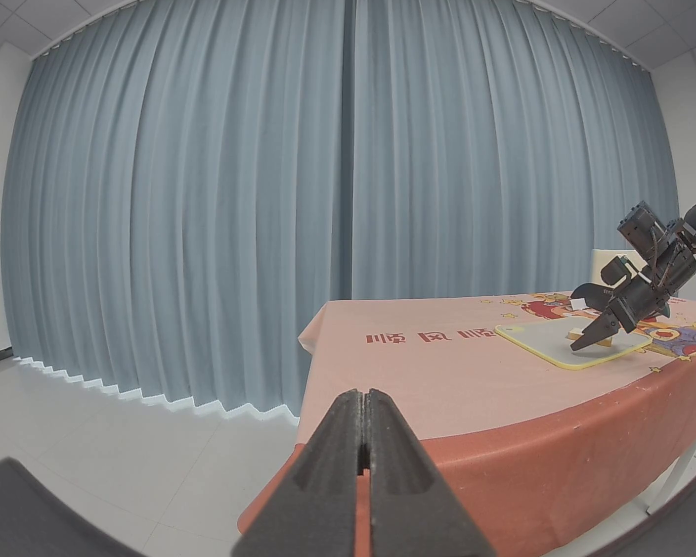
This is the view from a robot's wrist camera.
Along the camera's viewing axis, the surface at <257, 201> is 1.2 m out.
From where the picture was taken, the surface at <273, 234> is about 1.2 m away.
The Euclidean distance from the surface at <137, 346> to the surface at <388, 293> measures 1.5 m.
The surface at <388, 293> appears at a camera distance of 1.2 m.
